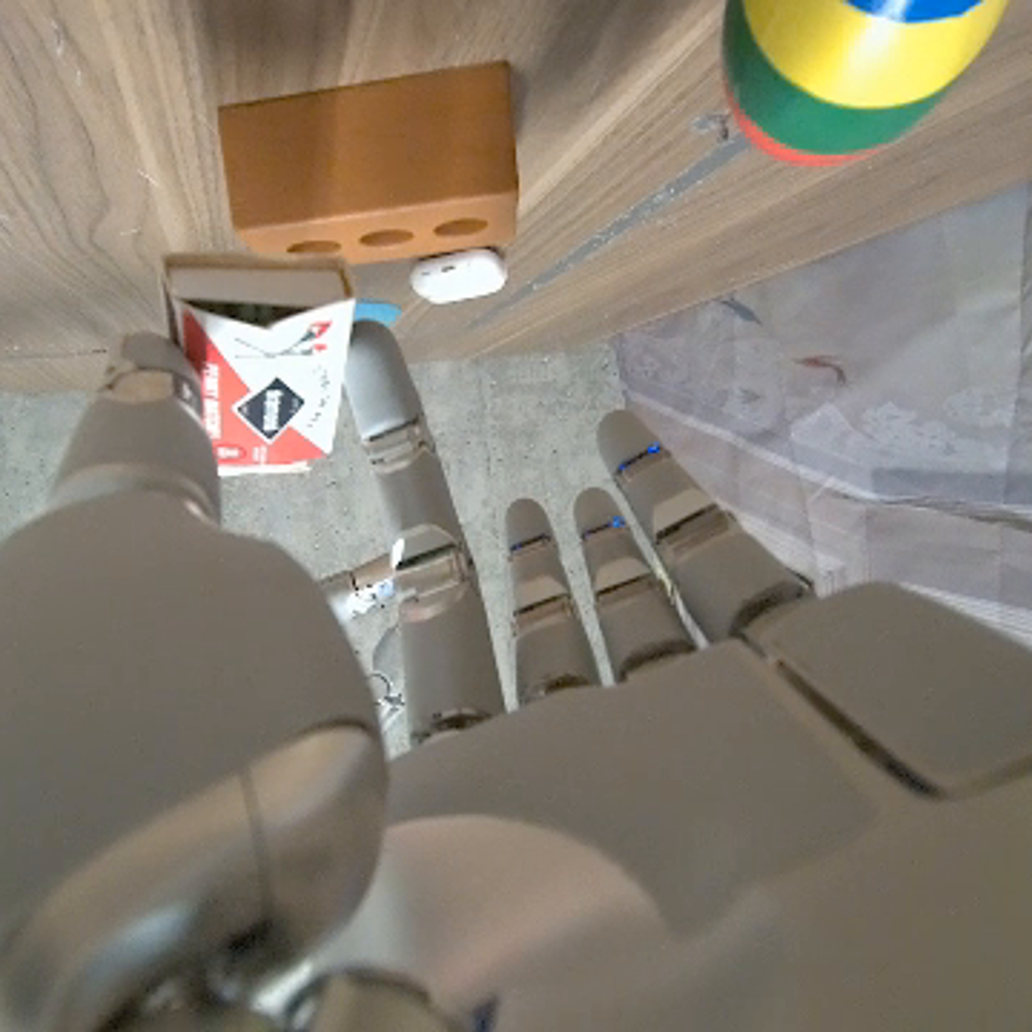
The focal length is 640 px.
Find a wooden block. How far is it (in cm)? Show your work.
Position in the image: (371, 167)
Opposite edges: (230, 192), (514, 151)
Apparent size = √((514 − 230)² + (192 − 151)²) = 287 px
Actual size ≈ 9.7 cm
Distance from the camera = focal length × actual size / apparent size = 640 × 9.7 / 287 = 21.6 cm
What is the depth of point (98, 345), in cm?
53.8
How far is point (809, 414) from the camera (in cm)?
58.3
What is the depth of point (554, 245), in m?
0.41
